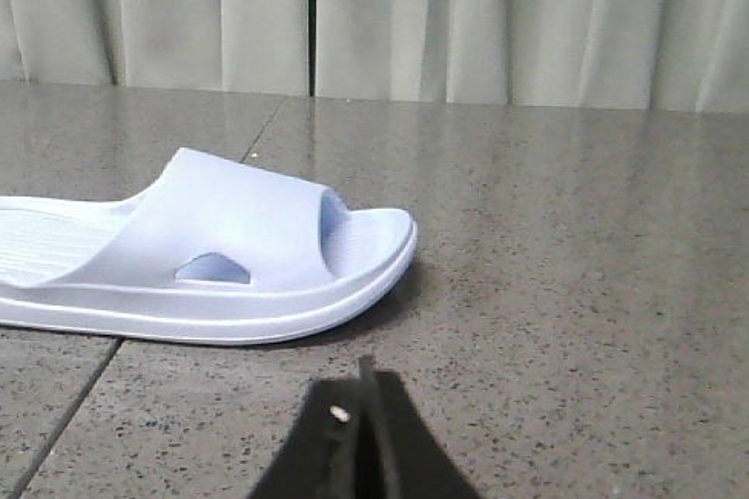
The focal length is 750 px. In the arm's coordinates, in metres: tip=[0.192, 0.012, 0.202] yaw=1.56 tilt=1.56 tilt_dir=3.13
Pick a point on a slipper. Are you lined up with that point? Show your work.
Slipper: at (164, 269)
Going straight down, the gripper lands: below the image
Gap right in the image ≈ -0.078 m
Gap up in the image ≈ 0.186 m
Image right, in the arm's axes = (cos(yaw), sin(yaw)) = (cos(1.56), sin(1.56)) = (0.011, 1.000)
Image up, in the arm's axes = (-sin(yaw), cos(yaw)) = (-1.000, 0.011)
Move = gap right × image right + gap up × image up = -0.078 × (0.011, 1.000) + 0.186 × (-1.000, 0.011) = (-0.187, -0.076) m
Target = tip + move = (0.192, 0.012) + (-0.187, -0.076) = (0.005, -0.064) m
Distance to move = √((-0.187)² + (-0.076)²) = 0.202 m
Lined up (within 0.02 m)? 0.202 ≥ 0.02, so no
